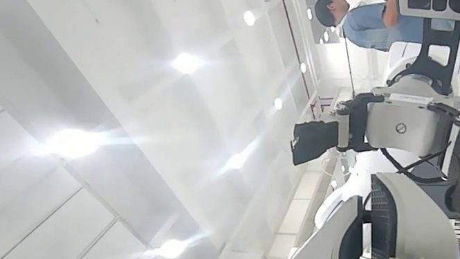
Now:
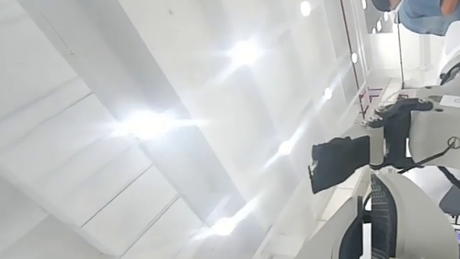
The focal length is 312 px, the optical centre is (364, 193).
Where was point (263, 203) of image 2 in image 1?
[214, 220]
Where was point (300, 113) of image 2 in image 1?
[250, 125]
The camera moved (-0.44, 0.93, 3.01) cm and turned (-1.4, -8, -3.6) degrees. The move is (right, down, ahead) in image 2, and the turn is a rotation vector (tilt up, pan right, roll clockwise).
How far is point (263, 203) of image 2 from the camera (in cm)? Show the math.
In image 1: (214, 220)
Lens distortion: small
Without the rotation = (214, 220) rotated by (1.4, 8, 3.6) degrees = (264, 203)
Parallax in x = 264 - 263 = 1 px, too small to triangulate
Depth ≈ 470.6 cm
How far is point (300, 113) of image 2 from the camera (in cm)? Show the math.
In image 1: (250, 125)
Lens distortion: small
Without the rotation = (250, 125) rotated by (1.4, 8, 3.6) degrees = (301, 114)
Parallax in x = 301 - 300 = 1 px, too small to triangulate
Depth ≈ 522.1 cm
